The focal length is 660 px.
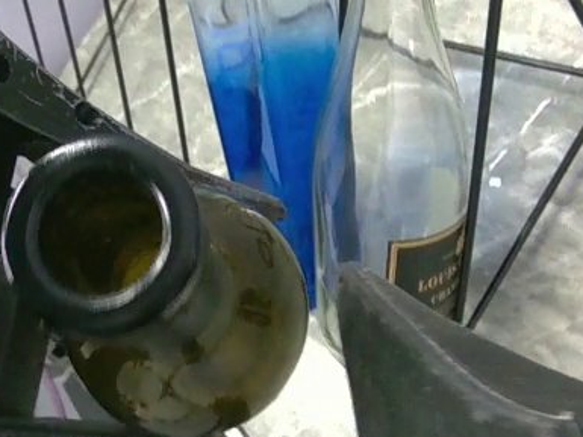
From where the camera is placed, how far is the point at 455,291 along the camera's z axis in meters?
0.376

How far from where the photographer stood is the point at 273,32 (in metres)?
0.348

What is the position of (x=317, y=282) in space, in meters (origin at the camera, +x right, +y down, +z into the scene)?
(0.015, 0.040, 0.426)

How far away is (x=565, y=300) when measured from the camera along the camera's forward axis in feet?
1.349

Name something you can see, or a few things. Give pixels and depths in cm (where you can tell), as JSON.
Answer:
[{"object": "clear glass bottle", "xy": [392, 164]}, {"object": "blue bottle", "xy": [271, 88], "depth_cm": 36.5}]

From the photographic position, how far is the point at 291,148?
1.261ft

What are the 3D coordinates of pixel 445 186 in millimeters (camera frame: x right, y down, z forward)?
(74, -16, 333)

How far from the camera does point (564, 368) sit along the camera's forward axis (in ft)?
1.319

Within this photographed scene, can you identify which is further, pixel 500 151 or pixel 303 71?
pixel 500 151

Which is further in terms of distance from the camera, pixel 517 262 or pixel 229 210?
pixel 517 262

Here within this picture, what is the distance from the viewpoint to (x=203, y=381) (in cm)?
16.9

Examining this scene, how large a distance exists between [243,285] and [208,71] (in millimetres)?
229

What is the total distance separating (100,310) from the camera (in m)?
0.089

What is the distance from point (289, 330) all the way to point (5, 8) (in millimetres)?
658

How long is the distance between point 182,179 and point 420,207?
0.828 feet

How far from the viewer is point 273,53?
1.163 feet

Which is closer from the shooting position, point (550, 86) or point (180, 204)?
point (180, 204)

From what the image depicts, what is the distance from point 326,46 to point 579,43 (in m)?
0.190
